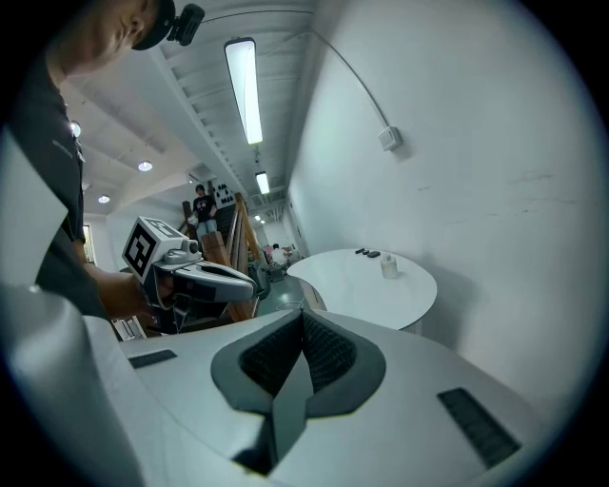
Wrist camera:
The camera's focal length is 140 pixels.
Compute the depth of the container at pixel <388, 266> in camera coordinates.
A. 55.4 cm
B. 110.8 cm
A
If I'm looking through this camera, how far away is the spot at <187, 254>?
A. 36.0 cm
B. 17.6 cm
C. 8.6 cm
B
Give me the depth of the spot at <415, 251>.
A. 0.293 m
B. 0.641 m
B
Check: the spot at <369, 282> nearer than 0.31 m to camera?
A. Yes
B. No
B
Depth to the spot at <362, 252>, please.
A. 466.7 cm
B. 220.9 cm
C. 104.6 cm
C
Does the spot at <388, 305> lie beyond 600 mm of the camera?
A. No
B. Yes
A
